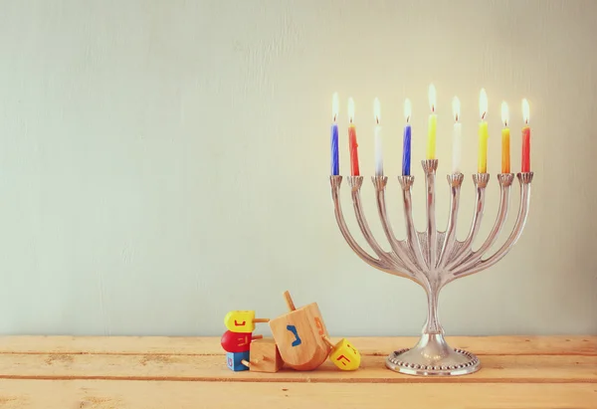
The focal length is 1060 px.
Tell me how wide the lit candle at (483,132) is.
It measures about 0.8 cm.

Tell me how long the lit candle at (483,132) is, end to end.
It measures roughly 8.7 cm.

Determine the physical width of the wooden dreidel at (300,336).
Around 5.3 cm, I'd say.

Could you estimate how far the white candle at (378,139) is from the camera?
Somewhere near 110.7 cm.

how big is the white candle at (378,139) lengthwise
8.0 cm or so.

